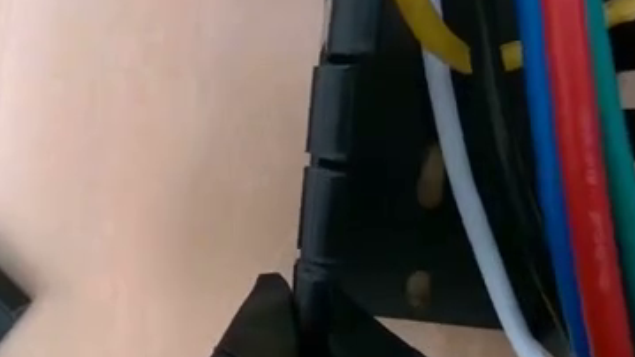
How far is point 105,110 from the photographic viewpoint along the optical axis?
0.124 m

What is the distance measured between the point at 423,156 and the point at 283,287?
0.143 feet

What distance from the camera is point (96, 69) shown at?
12.3 cm

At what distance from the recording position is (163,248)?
127 mm

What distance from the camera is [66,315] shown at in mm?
132

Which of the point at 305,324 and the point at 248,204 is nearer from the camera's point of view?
the point at 305,324

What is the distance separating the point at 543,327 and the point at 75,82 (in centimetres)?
11.3

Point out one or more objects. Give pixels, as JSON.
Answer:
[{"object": "cables", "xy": [563, 147]}]

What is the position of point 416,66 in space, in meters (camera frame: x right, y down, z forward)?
(0.019, -0.023, 0.120)

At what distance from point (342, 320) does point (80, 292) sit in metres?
0.076

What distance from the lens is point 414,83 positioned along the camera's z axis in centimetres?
12.1

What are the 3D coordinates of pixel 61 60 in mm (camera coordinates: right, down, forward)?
(-57, -26, 123)

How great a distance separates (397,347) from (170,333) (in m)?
0.072

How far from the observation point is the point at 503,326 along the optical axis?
0.397ft

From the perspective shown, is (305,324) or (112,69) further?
(112,69)

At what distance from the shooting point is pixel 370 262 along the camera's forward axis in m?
0.125

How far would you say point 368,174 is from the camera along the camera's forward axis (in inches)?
4.82
